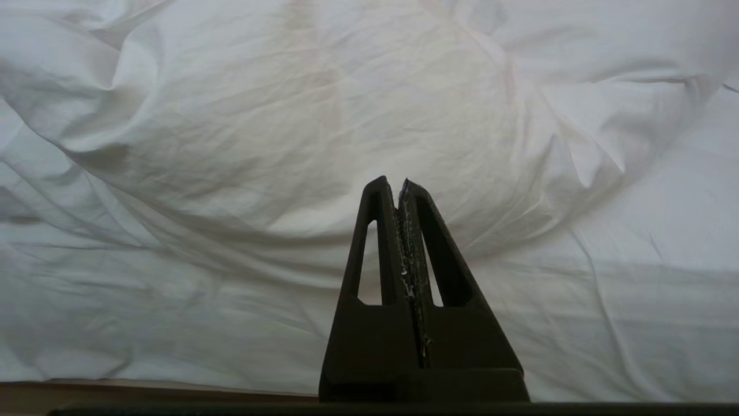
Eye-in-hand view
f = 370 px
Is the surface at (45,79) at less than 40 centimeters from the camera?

yes

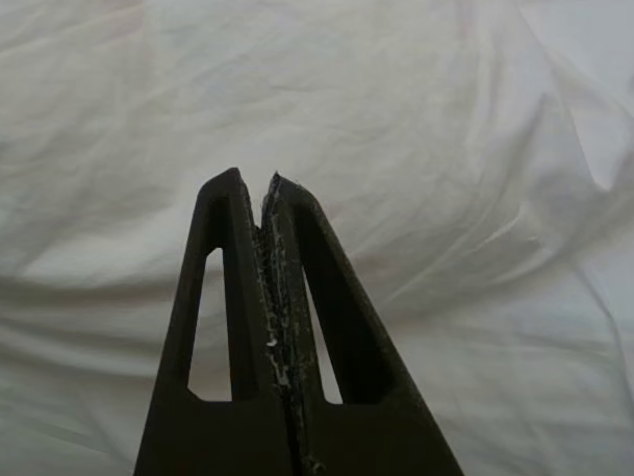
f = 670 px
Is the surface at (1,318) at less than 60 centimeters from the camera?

yes

